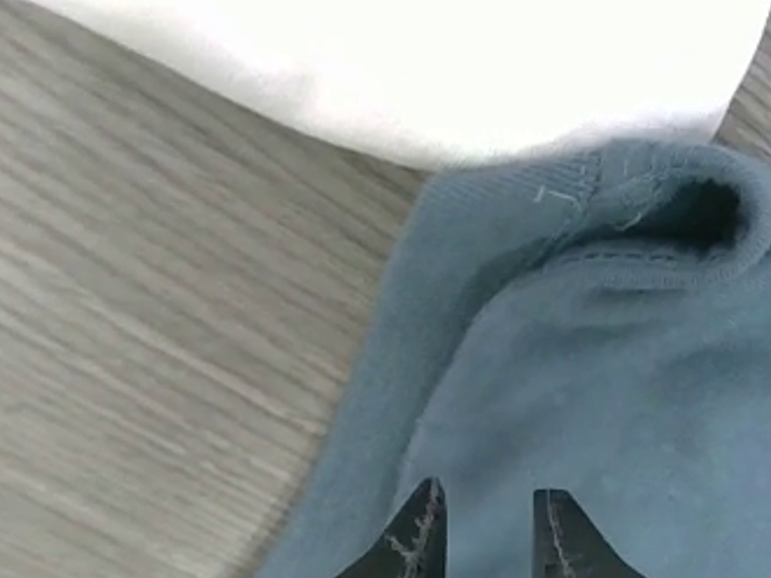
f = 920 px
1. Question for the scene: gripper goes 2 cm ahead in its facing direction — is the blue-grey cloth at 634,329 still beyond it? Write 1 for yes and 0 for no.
1
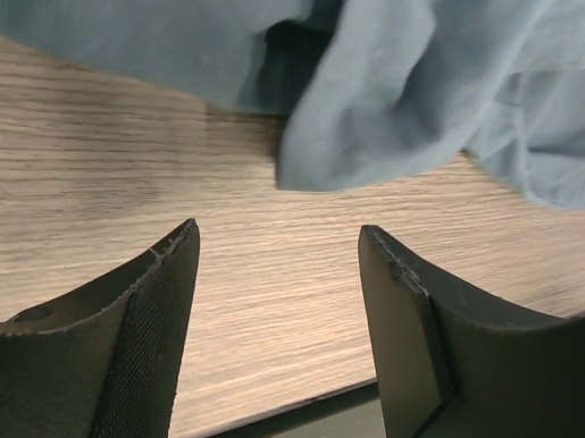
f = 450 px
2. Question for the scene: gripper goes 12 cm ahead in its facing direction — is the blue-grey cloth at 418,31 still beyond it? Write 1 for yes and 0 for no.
0
